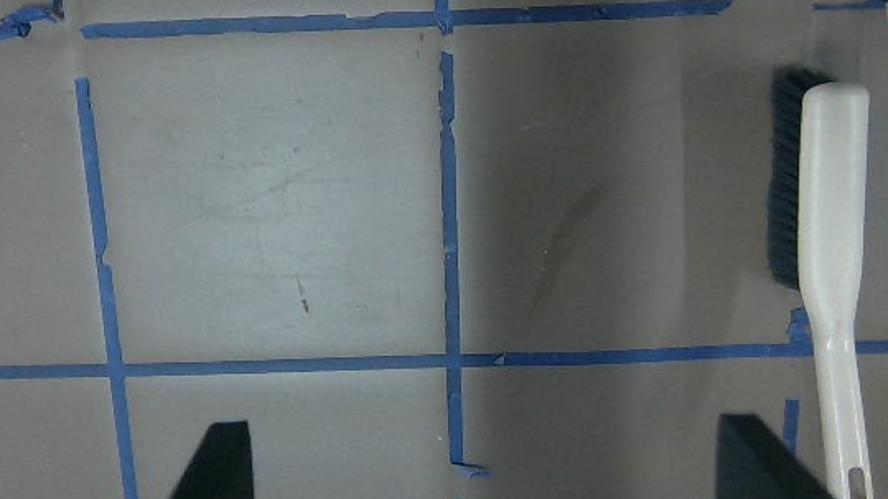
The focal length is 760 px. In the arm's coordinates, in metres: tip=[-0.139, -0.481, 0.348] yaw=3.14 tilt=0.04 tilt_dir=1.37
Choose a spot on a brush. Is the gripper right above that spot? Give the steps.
Brush: at (816, 211)
Where the gripper would land: (446, 169)
Offset right in the picture ~ 0.220 m
Offset up in the picture ~ -0.021 m
Picture right, in the arm's axes = (cos(yaw), sin(yaw)) = (cos(3.14), sin(3.14)) = (-1.000, 0.002)
Picture up, in the arm's axes = (-sin(yaw), cos(yaw)) = (-0.002, -1.000)
Move = offset right * picture right + offset up * picture up = 0.220 * (-1.000, 0.002) + (-0.021) * (-0.002, -1.000) = (-0.220, 0.021) m
Goal = tip + move = (-0.139, -0.481) + (-0.220, 0.021) = (-0.359, -0.460) m
Length of the move = sqrt((-0.220)**2 + 0.021**2) = 0.221 m
Lined up (within 0.02 m)? 0.221 >= 0.02, so no
